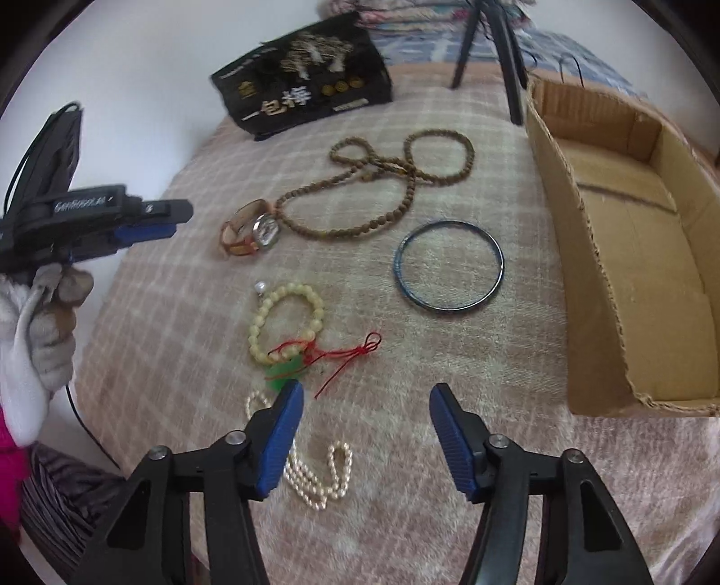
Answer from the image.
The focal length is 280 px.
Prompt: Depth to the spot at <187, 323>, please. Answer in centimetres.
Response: approx. 22.3cm

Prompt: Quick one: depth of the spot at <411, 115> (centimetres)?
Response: approx. 26.1cm

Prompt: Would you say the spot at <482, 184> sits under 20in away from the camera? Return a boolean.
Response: true

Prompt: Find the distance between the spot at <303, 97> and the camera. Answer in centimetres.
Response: approx. 29.3cm

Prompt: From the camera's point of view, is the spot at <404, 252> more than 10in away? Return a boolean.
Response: false

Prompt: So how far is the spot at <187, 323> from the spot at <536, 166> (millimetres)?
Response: approx. 343mm

